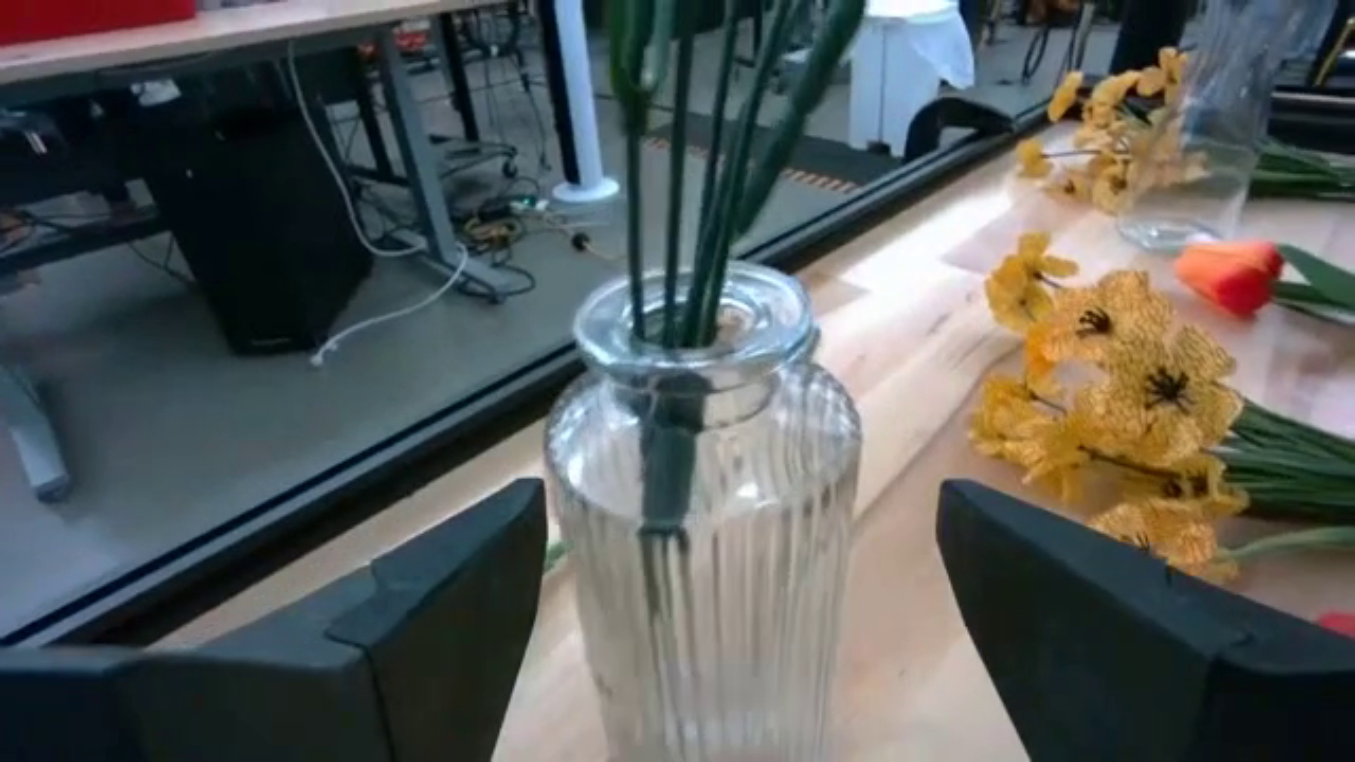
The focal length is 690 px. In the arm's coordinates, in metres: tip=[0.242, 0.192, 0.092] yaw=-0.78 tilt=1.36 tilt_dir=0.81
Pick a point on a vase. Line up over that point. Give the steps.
Vase: pixel (703, 437)
Going straight down, the gripper lands at: (746, 505)
Error right in the picture ≈ -0.006 m
Error up in the picture ≈ -0.006 m, ignoring height (the point only appears above the landing spot because of the viewpoint)
Picture right, in the arm's axes = (cos(yaw), sin(yaw)) = (cos(-0.78), sin(-0.78)) = (0.711, -0.703)
Picture up, in the arm's axes = (-sin(yaw), cos(yaw)) = (0.703, 0.711)
Move = error right × picture right + error up × picture up = -0.006 × (0.711, -0.703) + (-0.006) × (0.703, 0.711) = (-0.008, 0.000) m
Target = tip + move = (0.242, 0.192) + (-0.008, 0.000) = (0.234, 0.192) m
Length of the move = √((-0.008)² + 0.000²) = 0.008 m
Lined up already (within 0.02 m)? 0.008 < 0.02, so yes
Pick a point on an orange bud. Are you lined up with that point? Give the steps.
Orange bud: pixel (1224, 278)
Going straight down, the gripper lands at: (746, 505)
Error right in the picture ≈ 0.243 m
Error up in the picture ≈ 0.219 m
Picture right, in the arm's axes = (cos(yaw), sin(yaw)) = (cos(-0.78), sin(-0.78)) = (0.711, -0.703)
Picture up, in the arm's axes = (-sin(yaw), cos(yaw)) = (0.703, 0.711)
Move = error right × picture right + error up × picture up = 0.243 × (0.711, -0.703) + 0.219 × (0.703, 0.711) = (0.327, -0.015) m
Target = tip + move = (0.242, 0.192) + (0.327, -0.015) = (0.569, 0.177) m
Length of the move = √(0.327² + (-0.015)²) = 0.327 m
Lined up (within 0.02 m)? 0.327 ≥ 0.02, so no
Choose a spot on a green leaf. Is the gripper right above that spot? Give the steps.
Green leaf: pixel (1320, 274)
Going straight down, the gripper lands at: (746, 505)
Error right in the picture ≈ 0.274 m
Error up in the picture ≈ 0.206 m
Picture right, in the arm's axes = (cos(yaw), sin(yaw)) = (cos(-0.78), sin(-0.78)) = (0.711, -0.703)
Picture up, in the arm's axes = (-sin(yaw), cos(yaw)) = (0.703, 0.711)
Move = error right × picture right + error up × picture up = 0.274 × (0.711, -0.703) + 0.206 × (0.703, 0.711) = (0.340, -0.046) m
Target = tip + move = (0.242, 0.192) + (0.340, -0.046) = (0.582, 0.146) m
Length of the move = √(0.340² + (-0.046)²) = 0.343 m
Lined up (within 0.02 m)? 0.343 ≥ 0.02, so no
